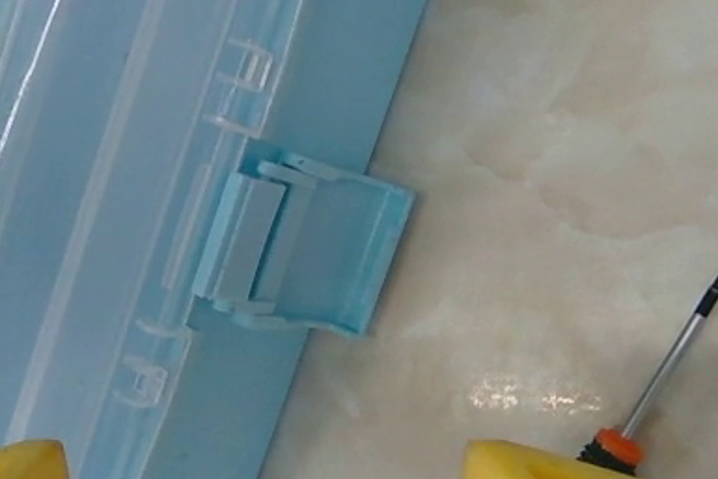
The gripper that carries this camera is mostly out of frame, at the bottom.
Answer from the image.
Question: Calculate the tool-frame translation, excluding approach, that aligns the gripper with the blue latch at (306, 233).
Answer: right: 13 millimetres / down: 22 millimetres

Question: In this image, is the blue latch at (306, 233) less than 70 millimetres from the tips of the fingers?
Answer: no

